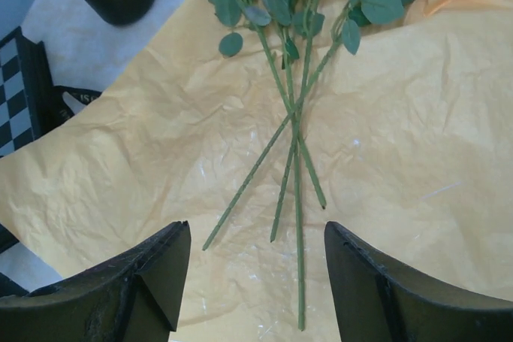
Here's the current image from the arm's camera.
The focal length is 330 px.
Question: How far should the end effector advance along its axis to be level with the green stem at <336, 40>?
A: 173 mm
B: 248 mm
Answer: B

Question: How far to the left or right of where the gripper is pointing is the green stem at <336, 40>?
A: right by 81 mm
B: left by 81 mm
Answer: A

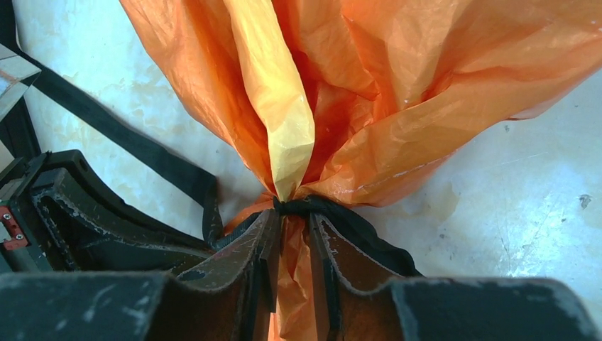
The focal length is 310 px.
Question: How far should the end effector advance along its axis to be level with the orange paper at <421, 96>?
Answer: 7 mm

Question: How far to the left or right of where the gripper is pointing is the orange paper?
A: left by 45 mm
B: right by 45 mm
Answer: B

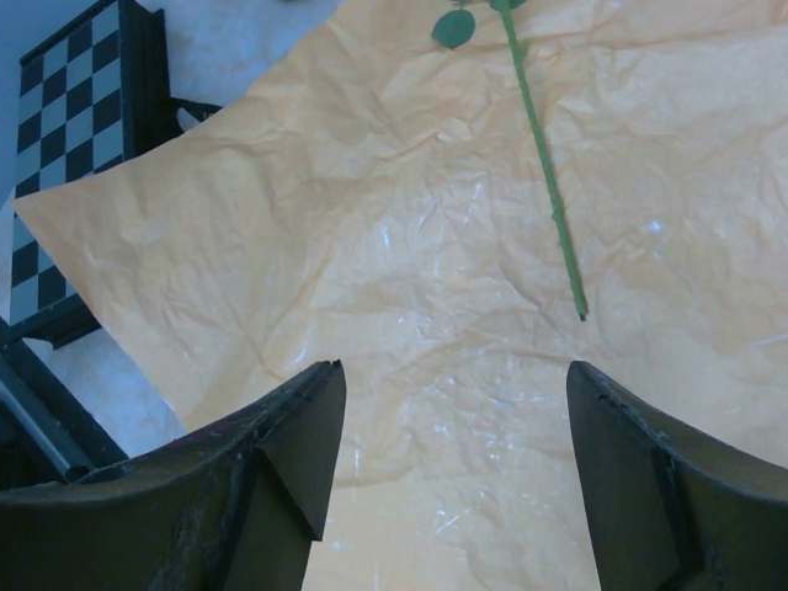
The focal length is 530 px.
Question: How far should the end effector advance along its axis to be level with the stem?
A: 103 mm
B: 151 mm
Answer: B

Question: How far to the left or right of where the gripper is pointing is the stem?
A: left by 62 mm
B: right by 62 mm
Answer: B

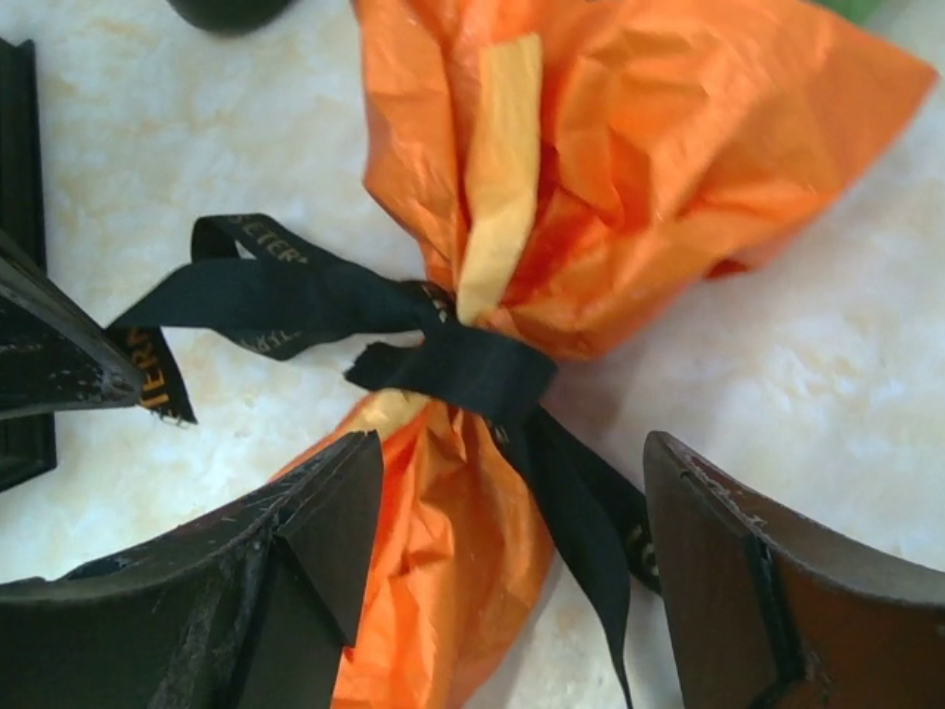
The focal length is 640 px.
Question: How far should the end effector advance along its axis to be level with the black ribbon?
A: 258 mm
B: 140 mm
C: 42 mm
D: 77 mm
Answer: D

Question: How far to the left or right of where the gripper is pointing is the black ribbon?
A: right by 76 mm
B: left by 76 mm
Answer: B

